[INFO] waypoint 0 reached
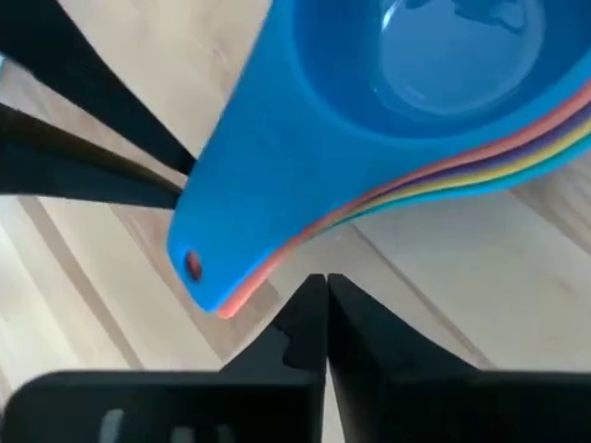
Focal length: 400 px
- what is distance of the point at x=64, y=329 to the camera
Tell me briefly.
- Roughly 0.239 m from the viewpoint.
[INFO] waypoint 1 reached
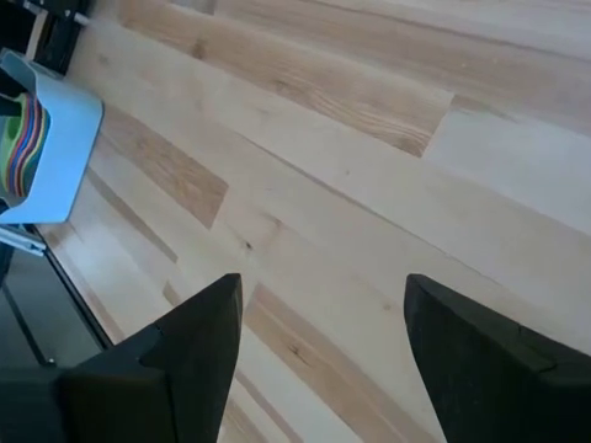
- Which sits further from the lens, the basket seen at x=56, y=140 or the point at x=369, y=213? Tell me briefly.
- I'd go with the basket seen at x=56, y=140.
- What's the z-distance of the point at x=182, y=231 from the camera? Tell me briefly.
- Somewhere near 0.389 m.
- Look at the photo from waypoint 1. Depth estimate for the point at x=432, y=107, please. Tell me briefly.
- The depth is 0.254 m.
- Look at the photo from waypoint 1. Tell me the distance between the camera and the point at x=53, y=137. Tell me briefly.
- Close to 0.468 m.
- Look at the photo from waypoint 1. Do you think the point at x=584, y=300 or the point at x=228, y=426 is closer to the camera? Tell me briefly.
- The point at x=584, y=300 is closest.
